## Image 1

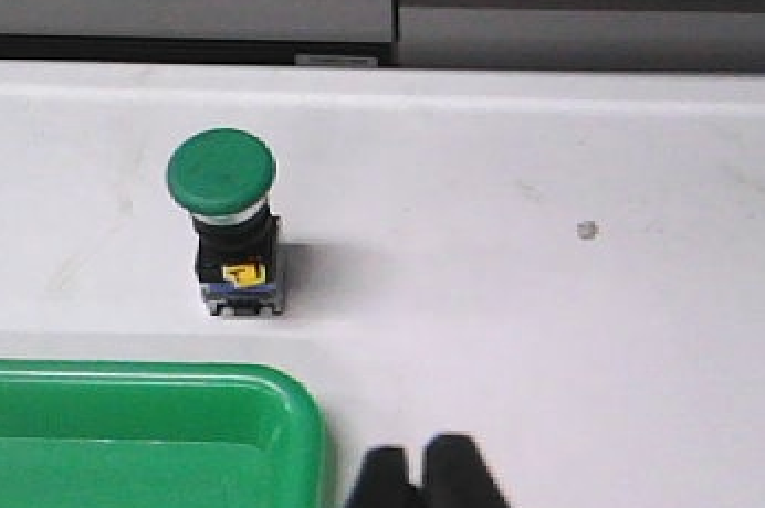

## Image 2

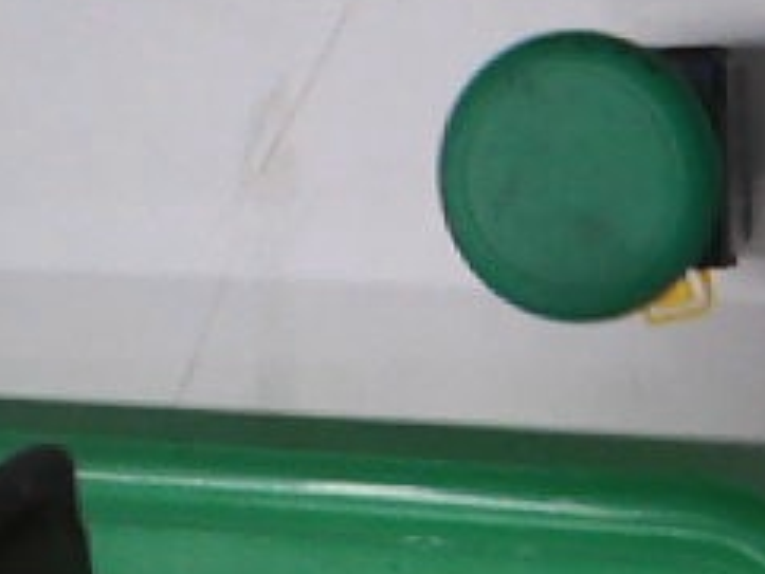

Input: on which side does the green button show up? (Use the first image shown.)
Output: left
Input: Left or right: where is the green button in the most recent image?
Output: right
